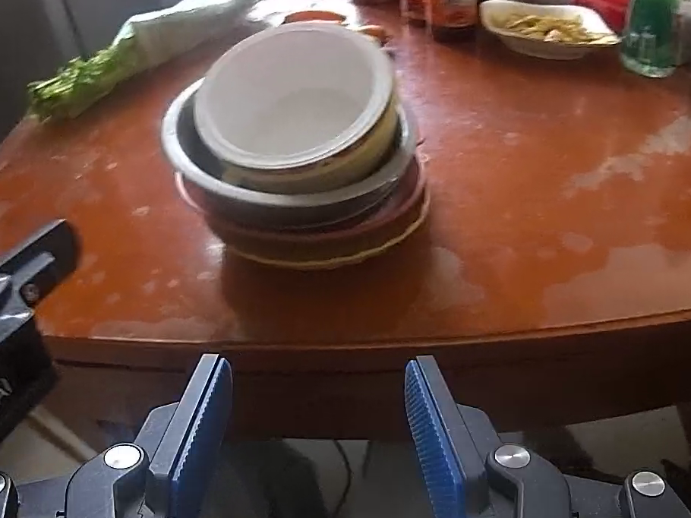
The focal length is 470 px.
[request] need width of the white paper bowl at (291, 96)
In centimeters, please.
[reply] 11.0
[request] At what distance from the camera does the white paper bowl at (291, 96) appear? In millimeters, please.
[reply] 285
